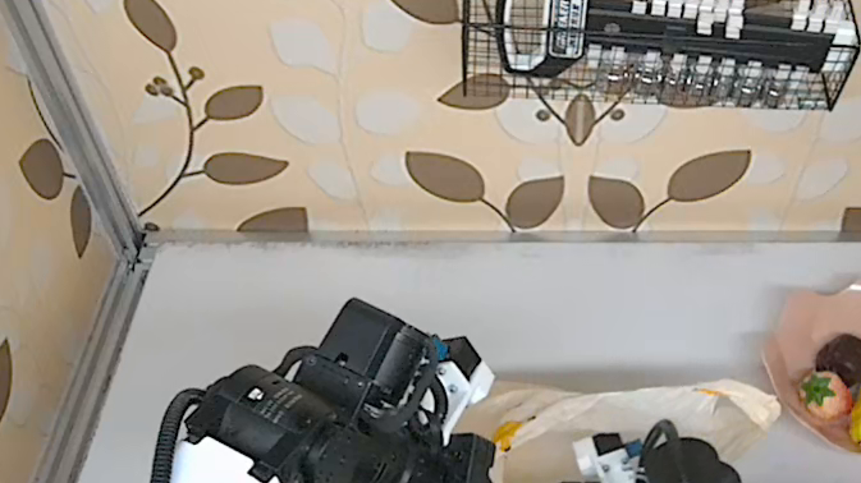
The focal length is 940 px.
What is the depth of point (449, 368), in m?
0.699
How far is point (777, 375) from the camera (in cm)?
105.3
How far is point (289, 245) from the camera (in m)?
1.229
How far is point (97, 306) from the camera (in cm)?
122.6
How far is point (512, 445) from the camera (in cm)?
74.4
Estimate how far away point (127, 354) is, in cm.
112.4
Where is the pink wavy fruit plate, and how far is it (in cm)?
(798, 323), 109.4 cm
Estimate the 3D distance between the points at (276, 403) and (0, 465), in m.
0.616
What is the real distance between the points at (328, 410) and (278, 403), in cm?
2.8
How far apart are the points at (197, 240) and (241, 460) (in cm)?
79.7
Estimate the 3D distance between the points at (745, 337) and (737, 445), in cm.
25.8
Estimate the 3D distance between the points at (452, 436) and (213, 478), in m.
0.208
